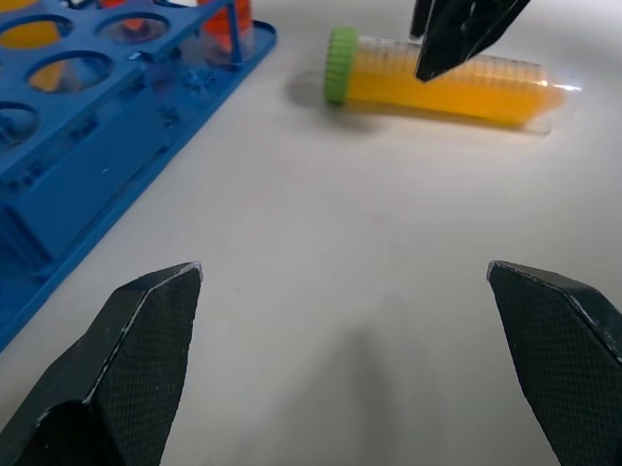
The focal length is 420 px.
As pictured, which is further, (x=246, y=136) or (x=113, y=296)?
(x=246, y=136)

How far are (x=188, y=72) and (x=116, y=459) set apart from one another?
18.0 cm

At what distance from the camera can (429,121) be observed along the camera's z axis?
0.20 meters

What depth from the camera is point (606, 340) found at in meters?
0.06

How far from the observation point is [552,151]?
19.1 centimetres

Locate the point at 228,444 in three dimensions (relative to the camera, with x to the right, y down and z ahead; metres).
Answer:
(-0.022, 0.056, 0.108)

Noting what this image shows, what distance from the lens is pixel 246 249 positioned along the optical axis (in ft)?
0.49

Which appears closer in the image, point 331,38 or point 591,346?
point 591,346

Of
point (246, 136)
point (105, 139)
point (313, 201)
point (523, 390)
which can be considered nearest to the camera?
point (523, 390)

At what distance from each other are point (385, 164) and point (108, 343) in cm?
14.2

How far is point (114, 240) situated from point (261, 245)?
54mm

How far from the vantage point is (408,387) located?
0.12 meters

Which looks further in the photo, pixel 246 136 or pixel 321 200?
pixel 246 136

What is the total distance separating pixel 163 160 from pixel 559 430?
0.521 feet

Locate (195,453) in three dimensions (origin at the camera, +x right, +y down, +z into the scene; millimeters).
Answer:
(-30, 57, 106)

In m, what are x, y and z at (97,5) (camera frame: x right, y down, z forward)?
(-0.096, -0.103, 0.187)

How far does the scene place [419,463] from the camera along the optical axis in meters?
0.10

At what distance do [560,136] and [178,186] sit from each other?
0.18 metres

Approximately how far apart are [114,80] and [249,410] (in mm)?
113

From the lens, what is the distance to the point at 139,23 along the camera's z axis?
169mm

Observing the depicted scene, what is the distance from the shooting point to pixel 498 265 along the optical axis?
0.10m

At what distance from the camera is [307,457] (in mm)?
107

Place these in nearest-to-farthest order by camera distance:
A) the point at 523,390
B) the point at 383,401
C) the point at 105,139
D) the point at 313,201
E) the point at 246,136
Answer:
the point at 523,390, the point at 383,401, the point at 105,139, the point at 313,201, the point at 246,136
